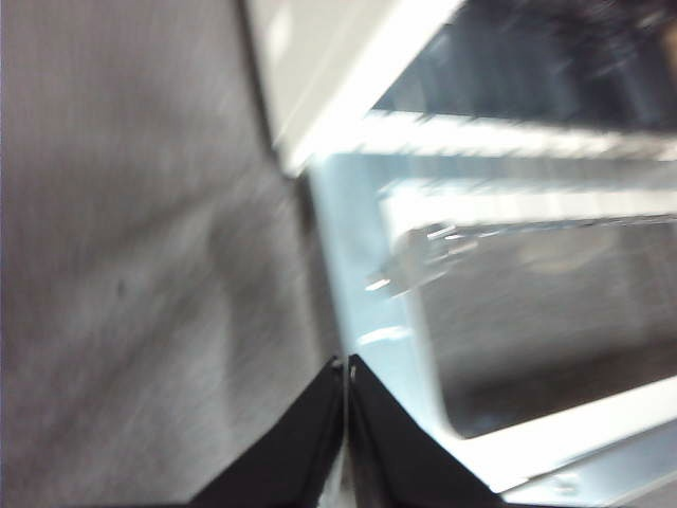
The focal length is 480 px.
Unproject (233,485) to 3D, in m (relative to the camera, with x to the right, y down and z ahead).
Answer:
(-0.016, 0.033, 0.069)

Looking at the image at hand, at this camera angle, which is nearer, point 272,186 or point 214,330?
point 214,330

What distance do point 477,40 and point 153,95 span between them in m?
0.20

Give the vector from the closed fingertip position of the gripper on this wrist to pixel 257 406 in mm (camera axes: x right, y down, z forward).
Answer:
(-36, 36, 65)

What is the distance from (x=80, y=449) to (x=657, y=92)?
410 mm

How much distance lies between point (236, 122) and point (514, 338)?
18.4 cm

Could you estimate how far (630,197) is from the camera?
340 mm

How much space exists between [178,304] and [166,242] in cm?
2.7

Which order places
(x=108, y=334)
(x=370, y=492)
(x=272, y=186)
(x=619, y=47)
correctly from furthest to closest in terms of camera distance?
(x=619, y=47) → (x=272, y=186) → (x=108, y=334) → (x=370, y=492)

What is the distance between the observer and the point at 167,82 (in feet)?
0.74

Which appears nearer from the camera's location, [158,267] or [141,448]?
[141,448]

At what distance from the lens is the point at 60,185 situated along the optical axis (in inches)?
7.59

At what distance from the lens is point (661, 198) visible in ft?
1.16

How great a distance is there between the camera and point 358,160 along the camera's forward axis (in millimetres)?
205

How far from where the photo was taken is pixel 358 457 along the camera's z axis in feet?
0.30

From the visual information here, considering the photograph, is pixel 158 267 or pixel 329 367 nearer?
pixel 329 367

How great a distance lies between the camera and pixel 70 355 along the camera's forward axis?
0.18m

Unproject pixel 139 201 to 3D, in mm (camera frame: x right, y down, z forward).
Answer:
(-87, -22, 203)

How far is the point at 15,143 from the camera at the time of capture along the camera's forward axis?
191 mm

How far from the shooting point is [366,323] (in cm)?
18.2

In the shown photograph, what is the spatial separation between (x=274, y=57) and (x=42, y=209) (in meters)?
0.11

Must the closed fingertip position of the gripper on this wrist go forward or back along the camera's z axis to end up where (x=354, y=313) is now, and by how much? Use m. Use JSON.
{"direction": "forward", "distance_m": 0.049}

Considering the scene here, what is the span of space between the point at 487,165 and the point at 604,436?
5.66 inches

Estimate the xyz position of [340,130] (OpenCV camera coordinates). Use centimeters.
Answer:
(-0.2, -4.8, 18.6)

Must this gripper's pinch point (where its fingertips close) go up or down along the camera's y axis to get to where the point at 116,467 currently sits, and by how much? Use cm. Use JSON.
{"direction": "down", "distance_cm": 4.9}

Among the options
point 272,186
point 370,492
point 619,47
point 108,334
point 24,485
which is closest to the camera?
point 370,492

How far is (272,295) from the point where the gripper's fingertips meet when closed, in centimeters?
8.8
